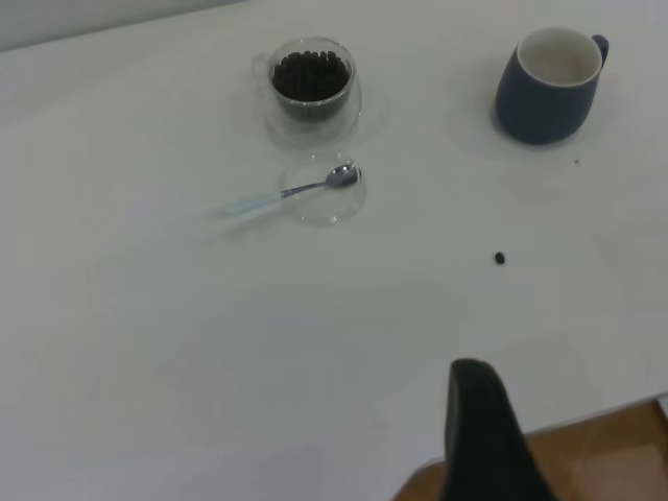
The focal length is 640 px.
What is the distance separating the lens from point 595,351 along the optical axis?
564 millimetres

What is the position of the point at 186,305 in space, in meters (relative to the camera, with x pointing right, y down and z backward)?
(-0.142, 0.043, -0.587)

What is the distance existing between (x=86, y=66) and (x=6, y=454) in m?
0.425

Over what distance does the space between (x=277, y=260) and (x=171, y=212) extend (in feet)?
0.392

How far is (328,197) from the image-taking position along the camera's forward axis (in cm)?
64.0

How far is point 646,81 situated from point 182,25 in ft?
1.733

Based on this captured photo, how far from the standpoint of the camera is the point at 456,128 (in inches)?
26.76

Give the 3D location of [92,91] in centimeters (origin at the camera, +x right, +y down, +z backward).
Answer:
(-27.2, -18.3, -70.7)

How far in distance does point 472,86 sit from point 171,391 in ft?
1.471

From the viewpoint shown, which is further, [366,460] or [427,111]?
[427,111]

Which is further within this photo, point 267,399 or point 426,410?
point 267,399

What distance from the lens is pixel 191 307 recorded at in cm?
58.6

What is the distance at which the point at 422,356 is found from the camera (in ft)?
1.844

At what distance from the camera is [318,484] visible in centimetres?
51.3

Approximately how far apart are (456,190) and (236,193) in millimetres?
222

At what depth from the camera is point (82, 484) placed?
515 millimetres

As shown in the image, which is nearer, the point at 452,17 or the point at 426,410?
the point at 426,410

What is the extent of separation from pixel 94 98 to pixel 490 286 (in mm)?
466

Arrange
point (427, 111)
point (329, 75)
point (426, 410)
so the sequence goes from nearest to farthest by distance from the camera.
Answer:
1. point (426, 410)
2. point (329, 75)
3. point (427, 111)

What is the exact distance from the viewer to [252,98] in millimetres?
702

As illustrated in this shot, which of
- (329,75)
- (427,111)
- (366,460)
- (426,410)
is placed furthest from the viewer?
(427,111)

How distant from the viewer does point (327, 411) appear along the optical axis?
54.0 centimetres

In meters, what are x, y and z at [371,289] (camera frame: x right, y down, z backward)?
(0.028, 0.029, -0.593)
